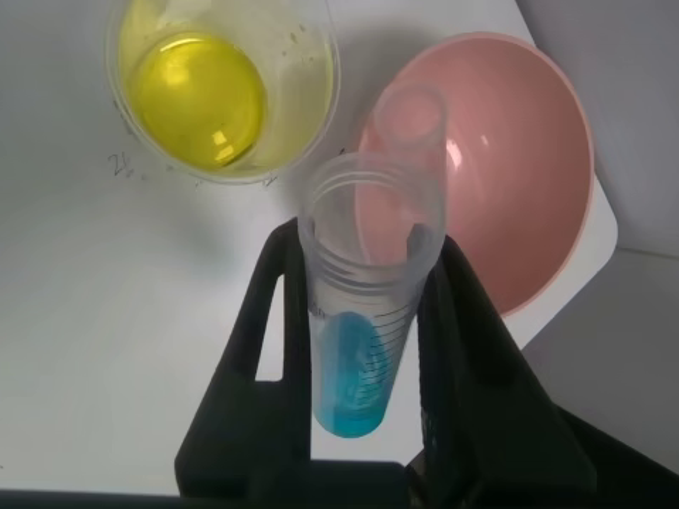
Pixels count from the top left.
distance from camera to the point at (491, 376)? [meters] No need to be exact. 0.08 meters
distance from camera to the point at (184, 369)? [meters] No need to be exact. 0.27 meters
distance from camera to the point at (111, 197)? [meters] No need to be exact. 0.24 meters
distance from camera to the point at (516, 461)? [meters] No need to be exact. 0.07 meters
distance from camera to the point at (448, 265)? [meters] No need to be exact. 0.11 meters
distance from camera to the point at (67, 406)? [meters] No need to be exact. 0.25 meters
